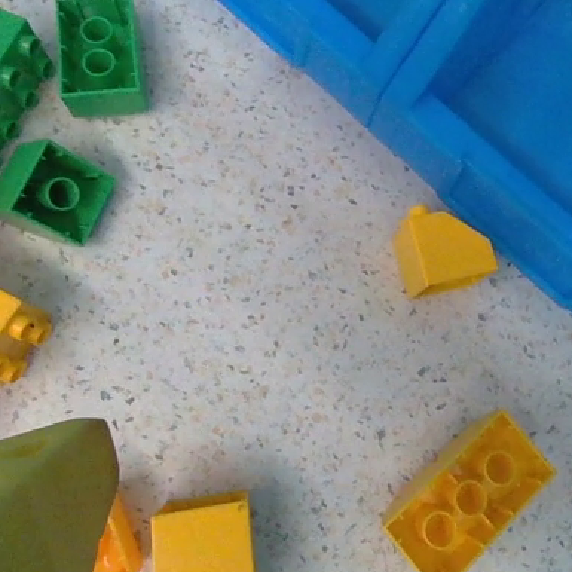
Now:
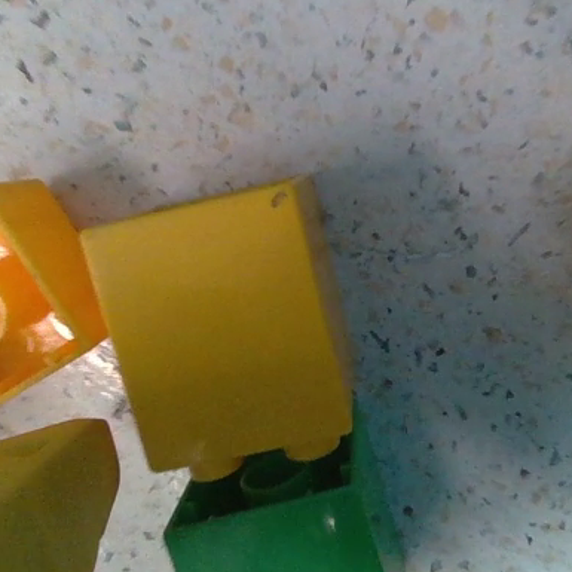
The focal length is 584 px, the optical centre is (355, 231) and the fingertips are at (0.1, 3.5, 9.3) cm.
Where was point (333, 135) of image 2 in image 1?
[263, 470]
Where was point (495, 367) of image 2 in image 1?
out of view
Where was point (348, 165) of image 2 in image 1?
[268, 486]
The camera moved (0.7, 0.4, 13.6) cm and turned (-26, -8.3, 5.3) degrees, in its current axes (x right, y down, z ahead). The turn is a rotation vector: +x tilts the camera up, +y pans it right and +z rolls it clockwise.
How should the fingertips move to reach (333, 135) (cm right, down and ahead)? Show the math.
In image 1: (263, 470)
Lens distortion: too large to triangulate
Depth by eye ~ 11.0 cm
Right of the camera = (x - centre x) * depth / focal length = (333 - 355) * 11.0 / 584 = -0.4 cm
Down from the camera = (y - centre y) * depth / focal length = (135 - 231) * 11.0 / 584 = -1.8 cm
From the fingertips = (right, down, depth) - fingertips = (-0.4, -1.8, 11.0) - (0.1, 3.5, 9.3) = (-0.5, -5.3, 1.7) cm
Is that point where the fingertips would close? no
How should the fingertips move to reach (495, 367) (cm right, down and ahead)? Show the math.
In image 1: out of view, so can't triangulate
Depth by eye ~ 11.7 cm
Right of the camera = (x - centre x) * depth / focal length = (495 - 355) * 11.7 / 584 = 2.8 cm
Down from the camera = (y - centre y) * depth / focal length = (367 - 231) * 11.7 / 584 = 2.7 cm
From the fingertips = (right, down, depth) - fingertips = (2.8, 2.7, 11.7) - (0.1, 3.5, 9.3) = (2.7, -0.8, 2.4) cm
Is that point where the fingertips would close? no
